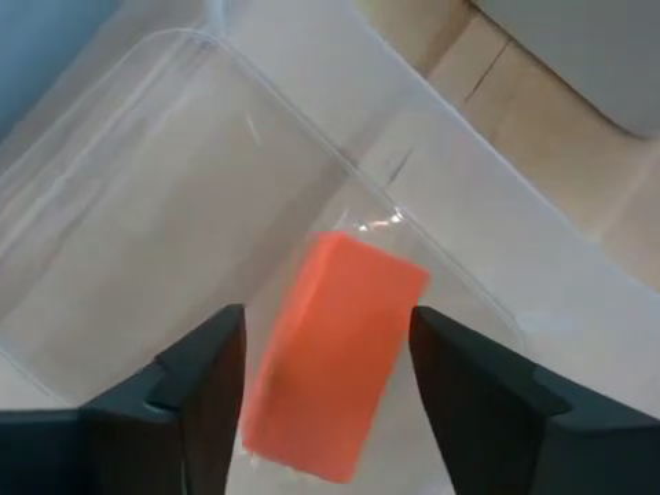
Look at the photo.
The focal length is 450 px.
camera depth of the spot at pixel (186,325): 5.6 inches
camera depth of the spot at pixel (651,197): 6.9 inches
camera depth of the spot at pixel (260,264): 5.8 inches
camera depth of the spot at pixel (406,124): 6.2 inches
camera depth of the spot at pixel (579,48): 6.0 inches
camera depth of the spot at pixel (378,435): 6.0 inches
